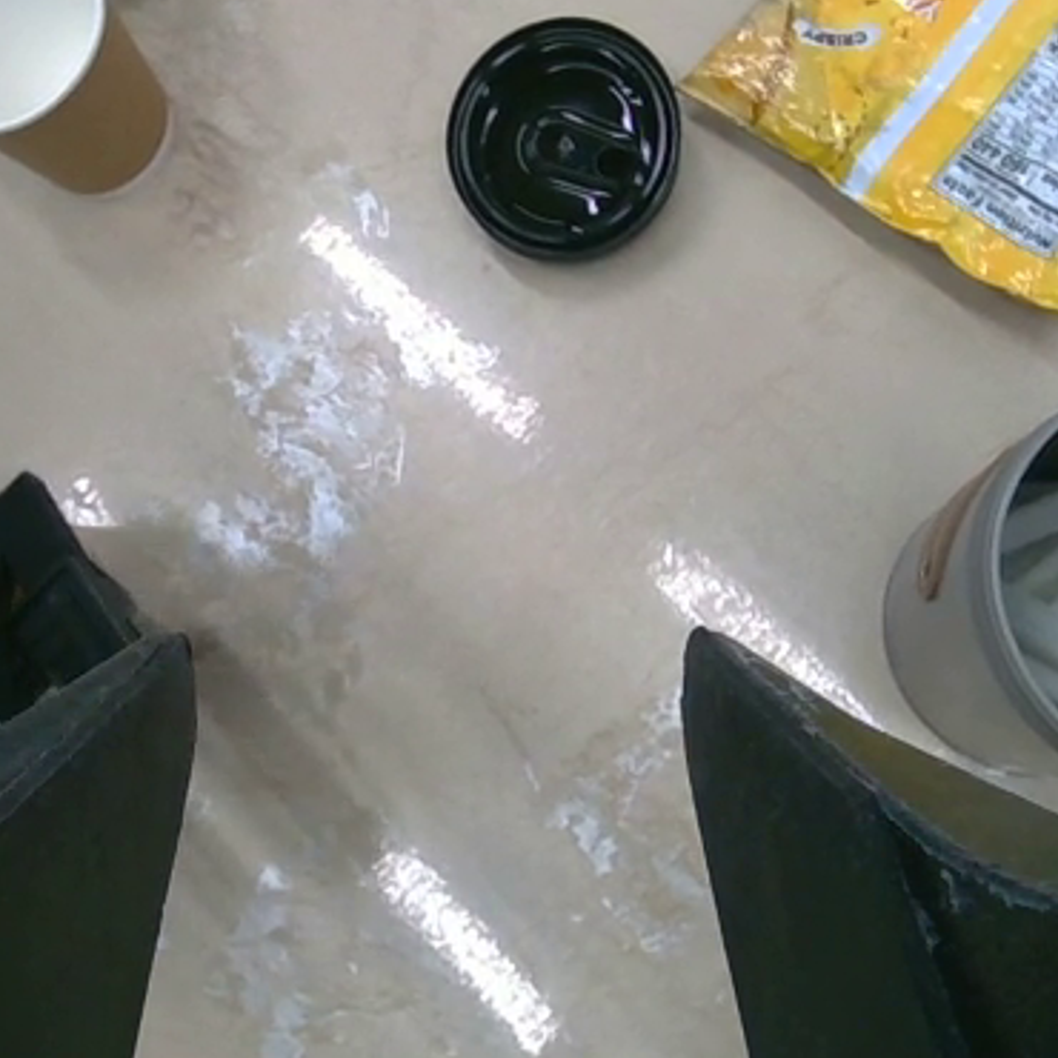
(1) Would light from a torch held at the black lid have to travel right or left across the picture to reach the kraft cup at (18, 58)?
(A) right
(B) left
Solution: (B) left
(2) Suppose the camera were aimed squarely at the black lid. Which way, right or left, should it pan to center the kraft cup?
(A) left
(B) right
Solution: (A) left
